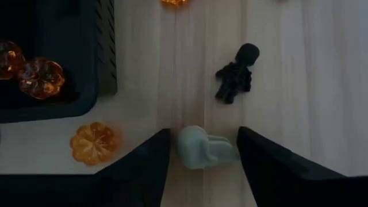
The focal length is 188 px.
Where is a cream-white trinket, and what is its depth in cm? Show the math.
Pixel: (202, 148)
Opposite edges: (203, 128), (211, 166)
Span in pixels = sqrt((211 - 203)^2 + (166 - 128)^2) = 39 px
True span ≈ 1.9 cm
Distance from the camera = focal length * true span / span in pixels = 188 * 1.9 / 39 = 9.2 cm
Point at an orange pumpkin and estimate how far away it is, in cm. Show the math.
Pixel: (94, 142)
Opposite edges: (89, 124), (100, 163)
Span in pixels = sqrt((100 - 89)^2 + (163 - 124)^2) = 41 px
True span ≈ 2.2 cm
Distance from the camera = focal length * true span / span in pixels = 188 * 2.2 / 41 = 10.1 cm
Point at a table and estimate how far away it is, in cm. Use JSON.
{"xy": [298, 86], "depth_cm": 10.9}
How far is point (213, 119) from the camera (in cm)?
10.9
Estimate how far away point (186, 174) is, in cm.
10.7
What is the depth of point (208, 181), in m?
0.107
